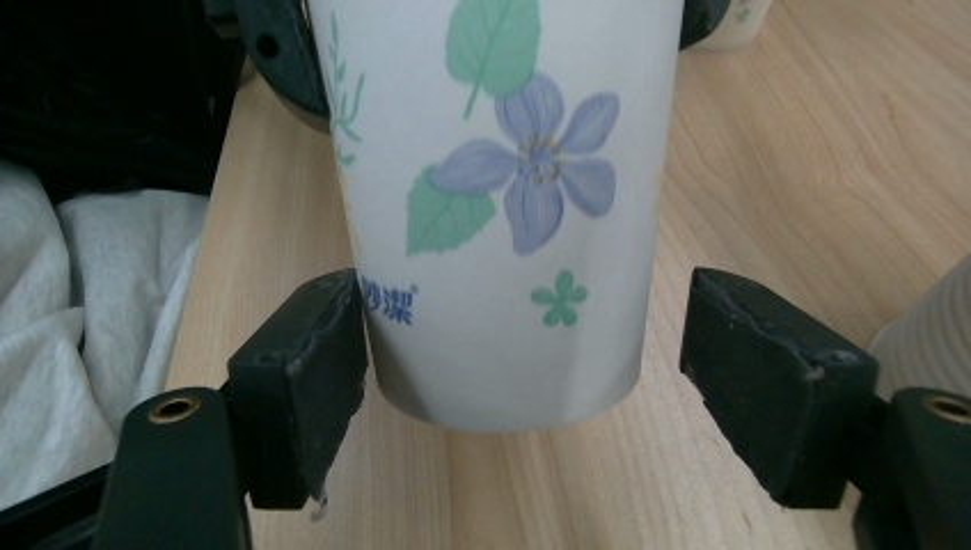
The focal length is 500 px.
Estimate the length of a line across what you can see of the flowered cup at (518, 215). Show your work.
True size: about 5.0 cm
Edge pixels: (349, 215), (653, 215)
Apparent size = 653 - 349 = 304 px
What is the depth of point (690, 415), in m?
0.17
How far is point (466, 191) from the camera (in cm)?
7.3
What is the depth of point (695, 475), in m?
0.16
